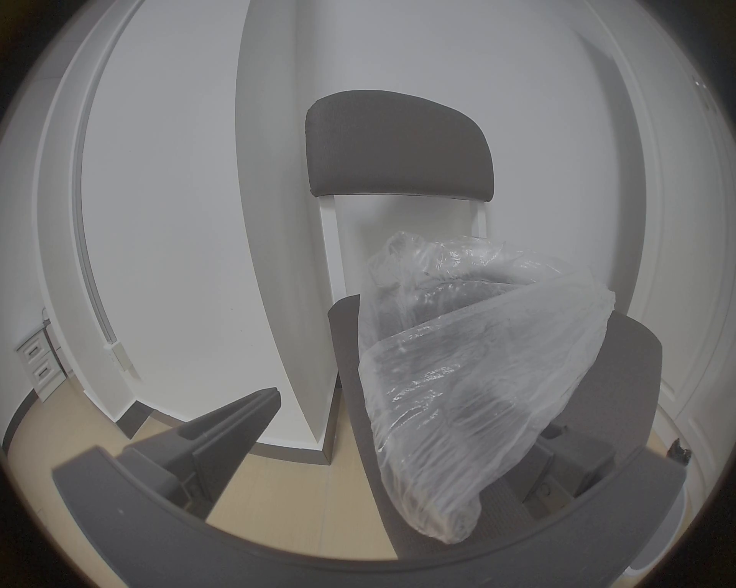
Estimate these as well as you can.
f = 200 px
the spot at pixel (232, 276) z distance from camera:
244 millimetres
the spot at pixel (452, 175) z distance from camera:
319 millimetres
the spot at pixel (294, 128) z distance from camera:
370 millimetres
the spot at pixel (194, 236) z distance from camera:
220 millimetres
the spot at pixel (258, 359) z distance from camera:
295 millimetres
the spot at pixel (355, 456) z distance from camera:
441 millimetres
